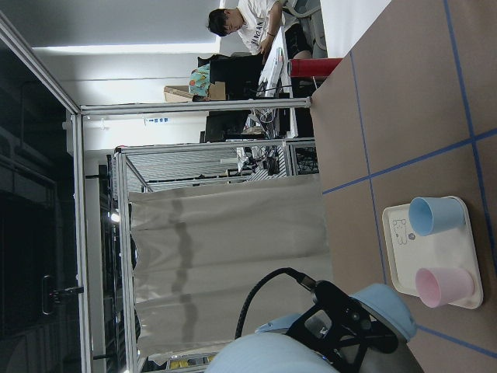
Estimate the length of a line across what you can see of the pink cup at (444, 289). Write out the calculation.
Real size ≈ 6.9 cm
Edges: (444, 267), (445, 303)
Size in the image = sqrt((445 - 444)^2 + (303 - 267)^2) = 36 px
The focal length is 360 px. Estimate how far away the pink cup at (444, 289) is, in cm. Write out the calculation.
Distance from the camera = focal length * real size / size in the image = 360 * 6.9 / 36 = 69.0 cm
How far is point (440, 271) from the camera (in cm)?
69.6
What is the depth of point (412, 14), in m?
0.811
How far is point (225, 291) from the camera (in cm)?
190.0
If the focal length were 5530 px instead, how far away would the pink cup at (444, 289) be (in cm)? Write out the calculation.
Distance from the camera = focal length * real size / size in the image = 5530 * 6.9 / 36 = 1059.9 cm
